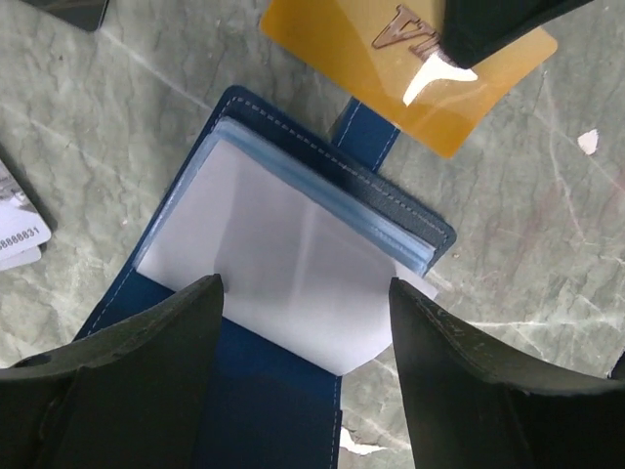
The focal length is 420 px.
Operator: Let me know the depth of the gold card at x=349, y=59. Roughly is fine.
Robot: The gold card at x=349, y=59 sits about 15 cm away.
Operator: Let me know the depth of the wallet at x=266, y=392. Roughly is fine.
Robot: The wallet at x=266, y=392 sits about 15 cm away.
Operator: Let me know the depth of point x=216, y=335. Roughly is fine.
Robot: Point x=216, y=335 sits about 14 cm away.
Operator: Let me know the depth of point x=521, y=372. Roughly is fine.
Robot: Point x=521, y=372 sits about 7 cm away.
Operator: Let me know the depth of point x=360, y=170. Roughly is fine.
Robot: Point x=360, y=170 sits about 16 cm away.
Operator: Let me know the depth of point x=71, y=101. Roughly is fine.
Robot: Point x=71, y=101 sits about 15 cm away.
